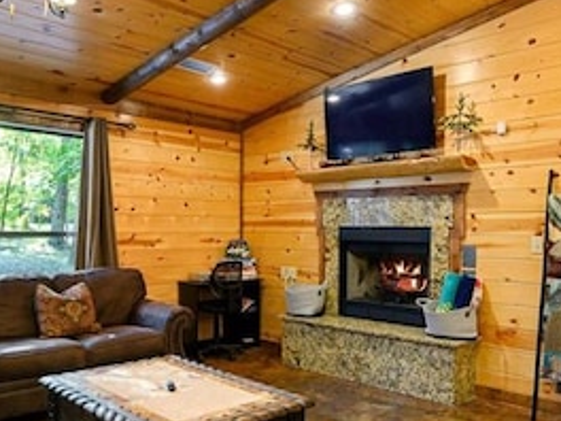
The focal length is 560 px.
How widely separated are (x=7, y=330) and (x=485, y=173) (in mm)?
3618

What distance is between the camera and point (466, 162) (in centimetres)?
404

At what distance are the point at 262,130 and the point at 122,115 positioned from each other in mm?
1429

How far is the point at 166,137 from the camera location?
17.9 ft

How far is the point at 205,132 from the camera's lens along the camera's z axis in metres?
5.75

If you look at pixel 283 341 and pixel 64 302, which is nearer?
pixel 64 302

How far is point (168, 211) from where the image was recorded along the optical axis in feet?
17.9

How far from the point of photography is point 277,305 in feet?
18.3

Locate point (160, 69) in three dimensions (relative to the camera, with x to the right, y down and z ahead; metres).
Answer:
(-0.93, -1.10, 4.44)

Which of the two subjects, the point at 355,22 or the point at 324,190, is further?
the point at 324,190

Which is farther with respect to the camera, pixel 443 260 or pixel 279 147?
pixel 279 147

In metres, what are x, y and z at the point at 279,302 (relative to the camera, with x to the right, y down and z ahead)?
(0.00, 0.94, 5.56)

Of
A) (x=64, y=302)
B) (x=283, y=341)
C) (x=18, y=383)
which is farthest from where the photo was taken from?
(x=283, y=341)

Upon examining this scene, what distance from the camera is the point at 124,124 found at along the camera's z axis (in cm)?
515

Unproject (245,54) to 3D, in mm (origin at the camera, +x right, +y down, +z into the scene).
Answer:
(-268, -1242, 4505)

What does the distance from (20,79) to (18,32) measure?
76 cm

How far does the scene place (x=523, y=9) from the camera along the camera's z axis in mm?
3893

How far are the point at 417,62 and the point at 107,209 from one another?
290 centimetres

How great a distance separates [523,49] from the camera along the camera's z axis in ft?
12.7

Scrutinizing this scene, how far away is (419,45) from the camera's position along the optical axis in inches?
176

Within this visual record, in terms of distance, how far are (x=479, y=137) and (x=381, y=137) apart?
80 cm

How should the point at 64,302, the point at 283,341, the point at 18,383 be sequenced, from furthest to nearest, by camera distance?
1. the point at 283,341
2. the point at 64,302
3. the point at 18,383

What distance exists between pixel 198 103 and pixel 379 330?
2.76m
